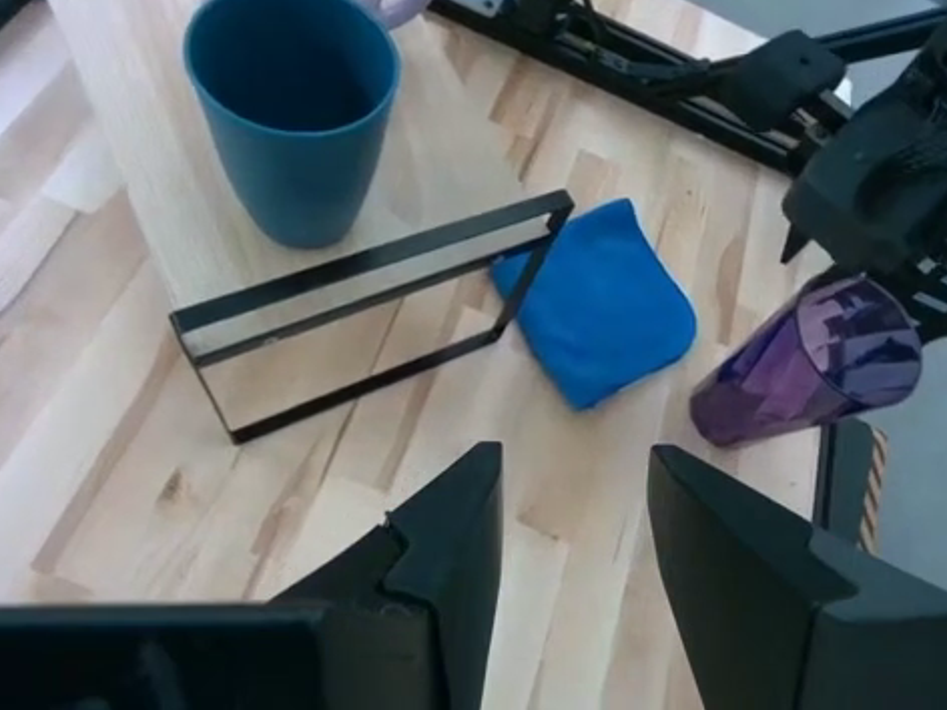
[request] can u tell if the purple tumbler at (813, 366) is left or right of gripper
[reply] right
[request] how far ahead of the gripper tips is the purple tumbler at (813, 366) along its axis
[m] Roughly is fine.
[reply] 0.27
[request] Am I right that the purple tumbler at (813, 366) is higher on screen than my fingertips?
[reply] yes
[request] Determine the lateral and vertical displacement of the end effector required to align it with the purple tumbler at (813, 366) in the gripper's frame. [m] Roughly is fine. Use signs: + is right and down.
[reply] [0.17, 0.08]
